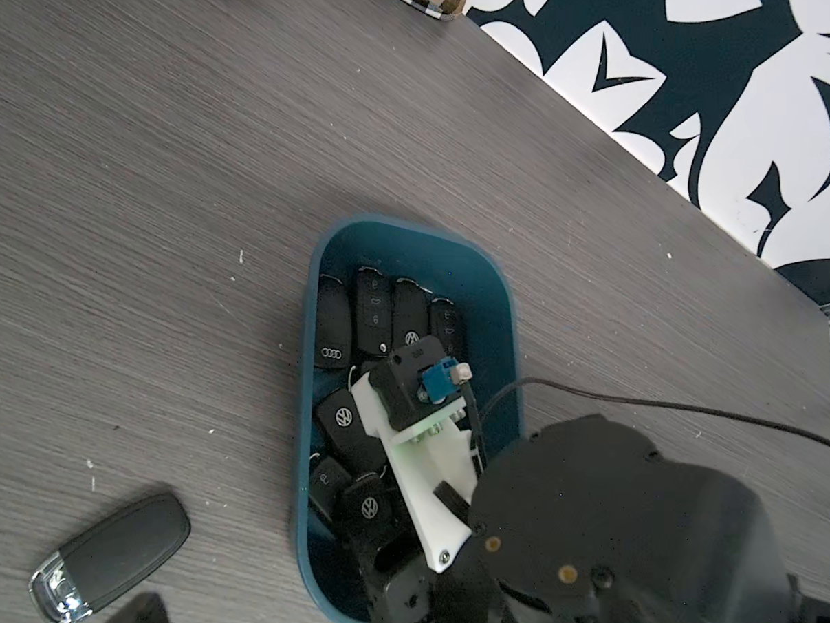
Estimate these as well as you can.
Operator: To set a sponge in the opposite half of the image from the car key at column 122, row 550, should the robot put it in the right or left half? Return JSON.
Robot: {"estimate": "right"}
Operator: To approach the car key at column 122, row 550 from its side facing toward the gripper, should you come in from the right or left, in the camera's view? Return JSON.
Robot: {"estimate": "right"}
